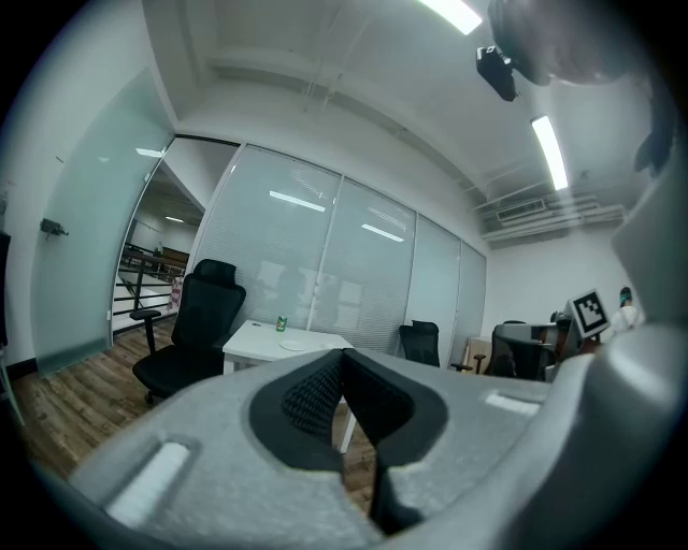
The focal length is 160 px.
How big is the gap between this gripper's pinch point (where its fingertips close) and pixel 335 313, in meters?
1.428

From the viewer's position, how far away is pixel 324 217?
1522mm

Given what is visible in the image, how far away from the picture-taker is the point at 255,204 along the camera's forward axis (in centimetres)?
128.9

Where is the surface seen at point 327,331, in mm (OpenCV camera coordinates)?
(-158, 562, 1449)

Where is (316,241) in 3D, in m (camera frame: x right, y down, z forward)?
(-0.258, -0.280, 1.480)

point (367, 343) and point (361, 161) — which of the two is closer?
point (367, 343)

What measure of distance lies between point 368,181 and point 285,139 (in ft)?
3.445

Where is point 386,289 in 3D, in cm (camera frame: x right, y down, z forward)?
(45.8, 20.0, 172.3)

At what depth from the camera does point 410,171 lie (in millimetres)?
2053

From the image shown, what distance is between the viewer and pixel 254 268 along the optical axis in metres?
1.261

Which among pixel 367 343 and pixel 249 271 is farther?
pixel 367 343

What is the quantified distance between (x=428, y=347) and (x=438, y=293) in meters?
0.787

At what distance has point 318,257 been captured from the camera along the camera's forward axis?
4.841 feet

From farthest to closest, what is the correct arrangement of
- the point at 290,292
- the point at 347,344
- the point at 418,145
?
the point at 418,145 → the point at 290,292 → the point at 347,344

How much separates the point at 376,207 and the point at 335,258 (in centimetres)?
78.9

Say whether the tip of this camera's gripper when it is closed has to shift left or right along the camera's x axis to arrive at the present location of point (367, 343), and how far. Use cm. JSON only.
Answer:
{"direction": "right", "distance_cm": 22.8}

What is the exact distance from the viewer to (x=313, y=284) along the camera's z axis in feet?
4.721

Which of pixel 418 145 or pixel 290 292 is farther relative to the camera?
pixel 418 145

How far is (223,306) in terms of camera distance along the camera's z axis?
1.020 m

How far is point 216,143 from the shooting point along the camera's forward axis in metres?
1.190

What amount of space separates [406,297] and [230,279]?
5.814ft

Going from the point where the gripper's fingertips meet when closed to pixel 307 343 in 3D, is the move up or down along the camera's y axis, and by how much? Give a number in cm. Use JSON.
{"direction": "down", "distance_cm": 42.3}

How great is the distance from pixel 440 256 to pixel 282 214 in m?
2.100

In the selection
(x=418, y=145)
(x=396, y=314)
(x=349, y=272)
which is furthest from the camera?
(x=418, y=145)

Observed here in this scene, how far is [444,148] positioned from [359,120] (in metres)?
1.303

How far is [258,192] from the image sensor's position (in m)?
1.303

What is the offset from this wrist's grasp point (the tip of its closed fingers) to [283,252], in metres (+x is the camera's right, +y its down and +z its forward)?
(-0.541, -0.212, 1.250)
